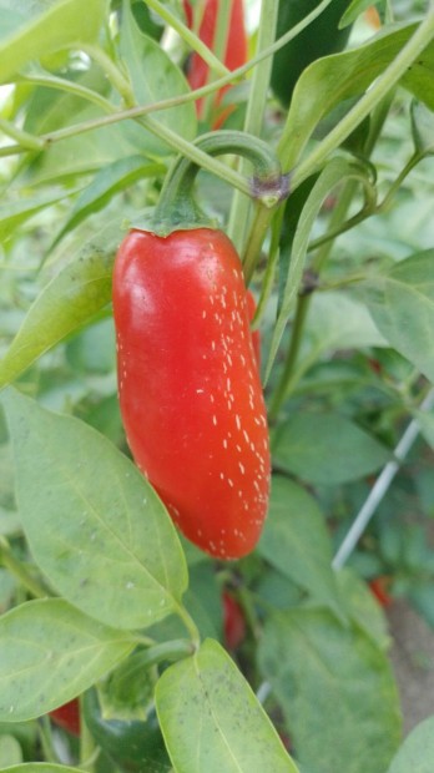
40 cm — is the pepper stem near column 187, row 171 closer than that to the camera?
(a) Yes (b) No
a
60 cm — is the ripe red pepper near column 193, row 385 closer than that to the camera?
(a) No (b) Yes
b
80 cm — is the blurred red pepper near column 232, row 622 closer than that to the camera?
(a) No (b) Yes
b
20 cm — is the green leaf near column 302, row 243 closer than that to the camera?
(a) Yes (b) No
b
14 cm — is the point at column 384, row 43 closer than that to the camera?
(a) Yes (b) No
b
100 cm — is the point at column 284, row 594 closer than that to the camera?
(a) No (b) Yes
b
